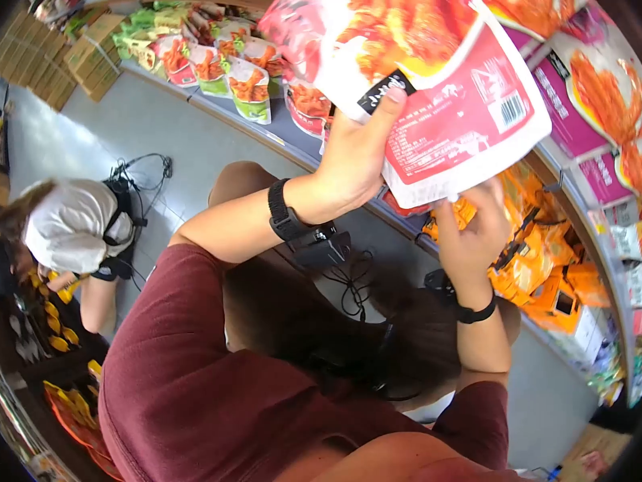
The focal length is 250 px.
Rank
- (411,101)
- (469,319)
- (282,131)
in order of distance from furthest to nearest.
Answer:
(282,131) → (469,319) → (411,101)

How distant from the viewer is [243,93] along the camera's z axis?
2.015 feet

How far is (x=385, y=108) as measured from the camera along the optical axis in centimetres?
17.3

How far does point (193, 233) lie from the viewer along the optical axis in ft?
0.95

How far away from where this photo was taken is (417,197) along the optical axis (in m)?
0.22

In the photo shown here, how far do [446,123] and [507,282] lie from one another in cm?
75.5

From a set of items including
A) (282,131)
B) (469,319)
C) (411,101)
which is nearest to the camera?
(411,101)

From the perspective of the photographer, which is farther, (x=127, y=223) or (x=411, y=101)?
(x=127, y=223)

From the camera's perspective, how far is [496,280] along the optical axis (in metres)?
0.68

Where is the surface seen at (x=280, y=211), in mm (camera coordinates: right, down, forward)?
(-41, -30, 245)

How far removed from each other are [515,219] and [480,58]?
24.50 inches

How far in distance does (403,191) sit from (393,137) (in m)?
0.05

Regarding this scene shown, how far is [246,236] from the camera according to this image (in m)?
0.27

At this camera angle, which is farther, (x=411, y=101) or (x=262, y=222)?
(x=262, y=222)

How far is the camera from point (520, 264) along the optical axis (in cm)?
58.2

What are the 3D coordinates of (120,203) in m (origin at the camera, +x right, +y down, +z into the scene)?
(-0.796, -0.139, 0.729)

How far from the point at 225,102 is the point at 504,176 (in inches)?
37.00

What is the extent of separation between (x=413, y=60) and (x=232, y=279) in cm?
38.0

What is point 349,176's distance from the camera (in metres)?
0.20

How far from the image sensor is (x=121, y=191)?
2.457ft

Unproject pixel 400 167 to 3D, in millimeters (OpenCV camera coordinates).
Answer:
(72, -66, 208)

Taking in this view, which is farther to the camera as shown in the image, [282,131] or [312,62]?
[282,131]

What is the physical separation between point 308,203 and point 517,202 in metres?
0.66
